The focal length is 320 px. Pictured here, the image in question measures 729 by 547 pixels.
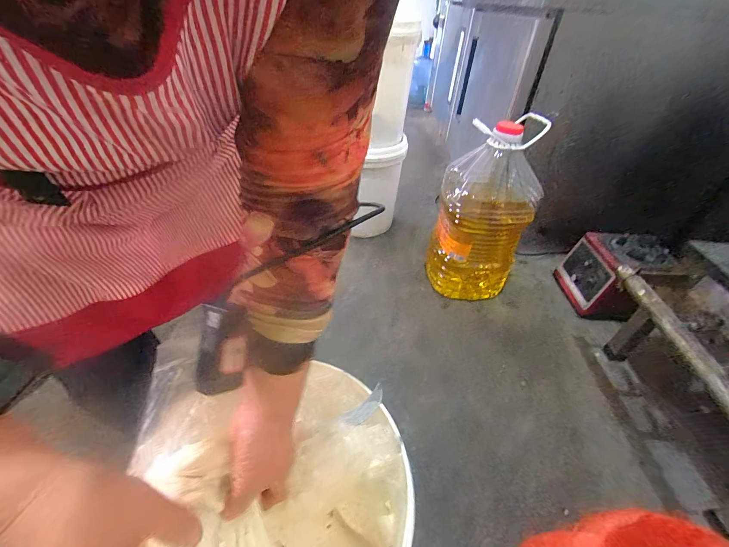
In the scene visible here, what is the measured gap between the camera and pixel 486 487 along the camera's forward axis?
2.237 ft

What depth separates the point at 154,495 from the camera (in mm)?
216

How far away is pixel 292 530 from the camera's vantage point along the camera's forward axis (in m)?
0.353

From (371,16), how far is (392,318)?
33.50 inches

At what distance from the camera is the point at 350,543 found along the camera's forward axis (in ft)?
1.208

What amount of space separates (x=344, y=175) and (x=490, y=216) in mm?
960

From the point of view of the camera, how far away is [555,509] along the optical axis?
2.112 feet

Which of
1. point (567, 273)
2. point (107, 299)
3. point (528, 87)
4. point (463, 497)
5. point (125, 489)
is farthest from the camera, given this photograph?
point (567, 273)

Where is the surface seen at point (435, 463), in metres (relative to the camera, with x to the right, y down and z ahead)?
(0.154, 0.415, 0.707)

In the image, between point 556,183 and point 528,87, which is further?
point 556,183

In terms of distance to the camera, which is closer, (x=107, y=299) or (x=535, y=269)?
(x=107, y=299)

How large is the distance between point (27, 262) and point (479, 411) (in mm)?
885

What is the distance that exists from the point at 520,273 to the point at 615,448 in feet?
2.186

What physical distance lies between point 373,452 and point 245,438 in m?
0.144

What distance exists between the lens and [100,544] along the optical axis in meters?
0.192

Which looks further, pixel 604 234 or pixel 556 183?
pixel 556 183

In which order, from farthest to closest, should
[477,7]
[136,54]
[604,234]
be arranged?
1. [477,7]
2. [604,234]
3. [136,54]

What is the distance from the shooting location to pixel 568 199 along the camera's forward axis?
1.143m

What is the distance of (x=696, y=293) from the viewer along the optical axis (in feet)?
2.277

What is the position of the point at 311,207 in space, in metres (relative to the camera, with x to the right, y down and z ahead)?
(-0.041, -0.051, 0.252)

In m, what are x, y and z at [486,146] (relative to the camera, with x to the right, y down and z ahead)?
(0.318, -0.331, 0.841)

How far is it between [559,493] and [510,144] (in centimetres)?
78.1

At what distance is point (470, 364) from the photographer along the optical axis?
36.43 inches
